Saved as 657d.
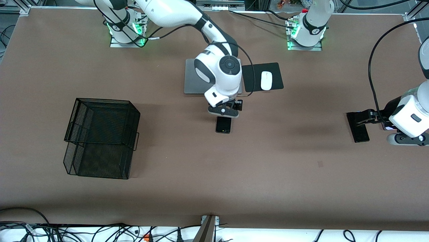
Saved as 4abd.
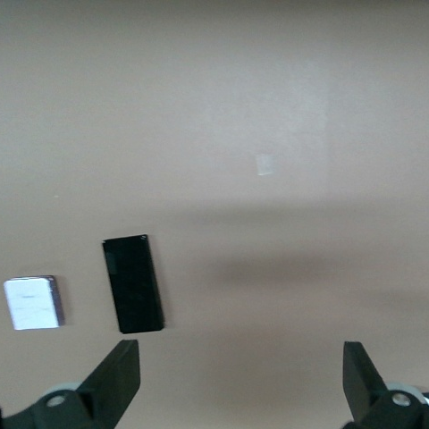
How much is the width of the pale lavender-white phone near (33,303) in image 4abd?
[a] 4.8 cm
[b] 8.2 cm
[b] 8.2 cm

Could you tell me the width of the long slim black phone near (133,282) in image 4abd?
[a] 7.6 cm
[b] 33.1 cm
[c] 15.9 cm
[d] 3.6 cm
[a] 7.6 cm

